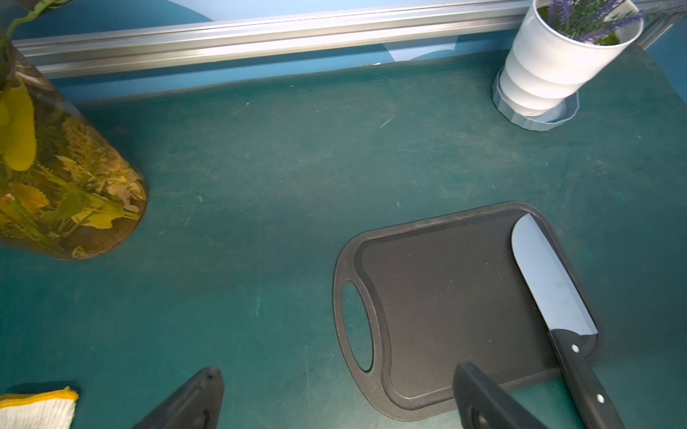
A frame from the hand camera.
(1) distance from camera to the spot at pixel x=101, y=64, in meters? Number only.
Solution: 0.326
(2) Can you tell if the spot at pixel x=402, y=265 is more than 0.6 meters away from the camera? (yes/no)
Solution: no
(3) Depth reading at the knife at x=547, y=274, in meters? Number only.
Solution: 0.299
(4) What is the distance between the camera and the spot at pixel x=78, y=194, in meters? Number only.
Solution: 0.251
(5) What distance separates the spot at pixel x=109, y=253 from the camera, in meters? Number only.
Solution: 0.296
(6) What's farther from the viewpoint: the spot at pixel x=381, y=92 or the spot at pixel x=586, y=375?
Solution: spot at pixel x=381, y=92
